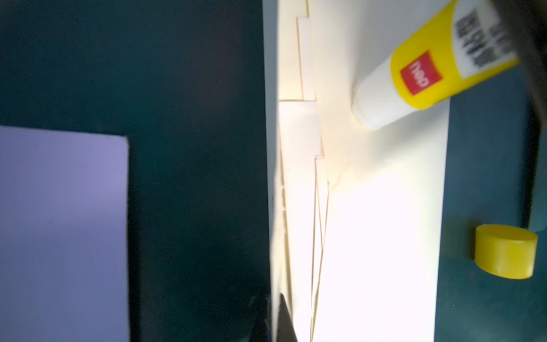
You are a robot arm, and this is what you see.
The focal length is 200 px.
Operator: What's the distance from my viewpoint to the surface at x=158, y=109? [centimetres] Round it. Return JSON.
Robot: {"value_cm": 8}
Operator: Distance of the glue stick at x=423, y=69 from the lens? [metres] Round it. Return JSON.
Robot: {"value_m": 0.07}
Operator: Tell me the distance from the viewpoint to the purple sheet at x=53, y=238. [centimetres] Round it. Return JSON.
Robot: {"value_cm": 7}
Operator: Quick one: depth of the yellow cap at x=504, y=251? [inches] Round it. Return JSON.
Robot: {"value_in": 5}
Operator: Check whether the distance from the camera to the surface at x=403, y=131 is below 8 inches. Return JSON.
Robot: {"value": true}
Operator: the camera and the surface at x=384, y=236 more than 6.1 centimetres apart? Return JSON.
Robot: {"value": true}
